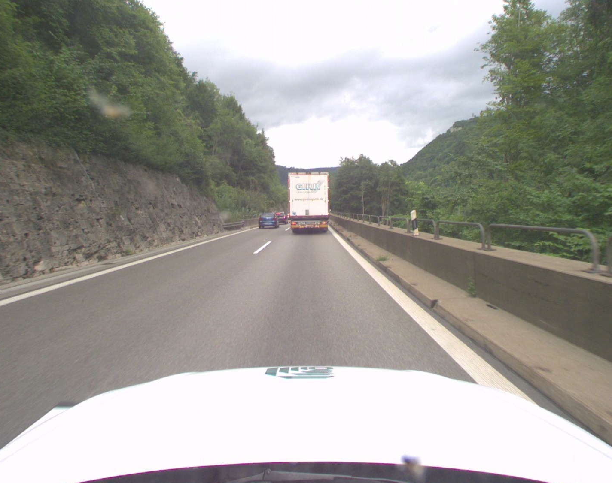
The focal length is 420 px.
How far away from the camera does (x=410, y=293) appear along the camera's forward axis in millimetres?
7740

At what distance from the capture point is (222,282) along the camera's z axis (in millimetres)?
9154

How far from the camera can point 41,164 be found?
11981 mm

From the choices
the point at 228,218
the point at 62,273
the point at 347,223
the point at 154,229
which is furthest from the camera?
the point at 228,218

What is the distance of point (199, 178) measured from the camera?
29410mm

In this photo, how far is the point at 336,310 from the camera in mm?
6457

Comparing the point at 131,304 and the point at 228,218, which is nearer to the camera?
the point at 131,304

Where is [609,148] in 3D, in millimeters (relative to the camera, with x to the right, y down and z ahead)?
(10832, -3338, 15038)

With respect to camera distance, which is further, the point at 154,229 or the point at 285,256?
the point at 154,229

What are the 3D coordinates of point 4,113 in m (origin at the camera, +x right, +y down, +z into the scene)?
(-8.24, -3.43, 10.85)

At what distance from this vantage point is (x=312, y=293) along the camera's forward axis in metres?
7.89

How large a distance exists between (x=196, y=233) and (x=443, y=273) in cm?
1893

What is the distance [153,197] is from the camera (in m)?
19.7

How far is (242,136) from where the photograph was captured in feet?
257

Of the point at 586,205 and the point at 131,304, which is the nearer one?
the point at 131,304

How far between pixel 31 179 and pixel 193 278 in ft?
19.1

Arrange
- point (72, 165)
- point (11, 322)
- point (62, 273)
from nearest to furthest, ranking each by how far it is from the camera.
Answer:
point (11, 322) → point (62, 273) → point (72, 165)

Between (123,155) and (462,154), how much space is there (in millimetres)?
19017

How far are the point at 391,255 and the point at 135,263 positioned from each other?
7644 mm

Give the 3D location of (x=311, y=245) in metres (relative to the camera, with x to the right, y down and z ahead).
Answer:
(0.18, 0.15, 18.29)

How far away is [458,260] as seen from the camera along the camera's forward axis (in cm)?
727

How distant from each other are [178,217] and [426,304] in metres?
18.2

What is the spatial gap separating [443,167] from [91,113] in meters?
20.1
